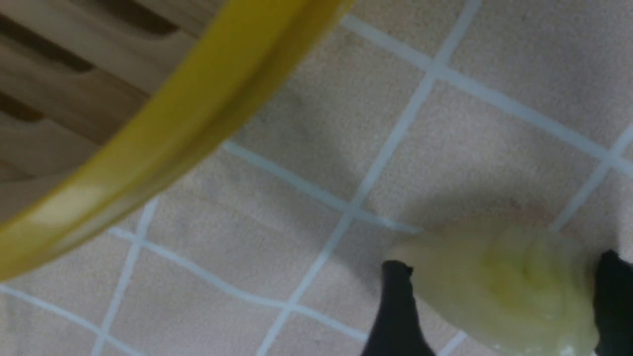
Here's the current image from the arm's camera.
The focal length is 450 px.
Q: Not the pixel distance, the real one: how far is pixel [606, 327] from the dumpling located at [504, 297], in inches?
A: 0.9in
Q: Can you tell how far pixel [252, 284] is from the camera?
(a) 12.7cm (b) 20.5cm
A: a
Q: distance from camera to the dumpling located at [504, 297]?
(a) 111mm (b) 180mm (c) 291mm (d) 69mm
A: a
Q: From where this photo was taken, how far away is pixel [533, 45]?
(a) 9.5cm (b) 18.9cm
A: a
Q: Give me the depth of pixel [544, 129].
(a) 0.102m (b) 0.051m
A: a
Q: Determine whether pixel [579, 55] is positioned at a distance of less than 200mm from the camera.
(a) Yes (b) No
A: a
